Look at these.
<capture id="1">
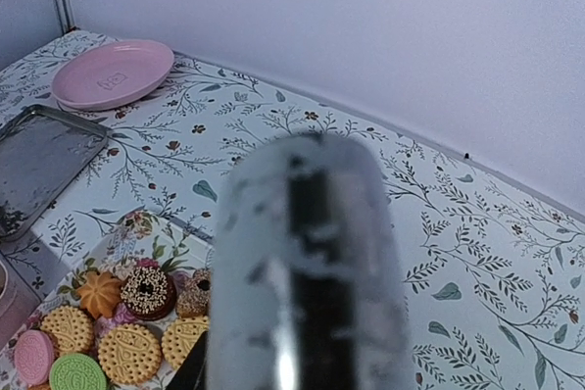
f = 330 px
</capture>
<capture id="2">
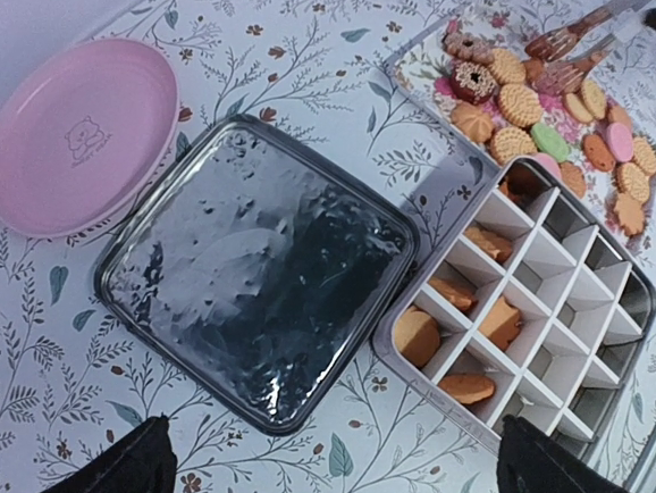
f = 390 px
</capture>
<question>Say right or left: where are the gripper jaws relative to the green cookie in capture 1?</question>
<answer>right</answer>
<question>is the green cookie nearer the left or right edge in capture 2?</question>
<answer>right</answer>
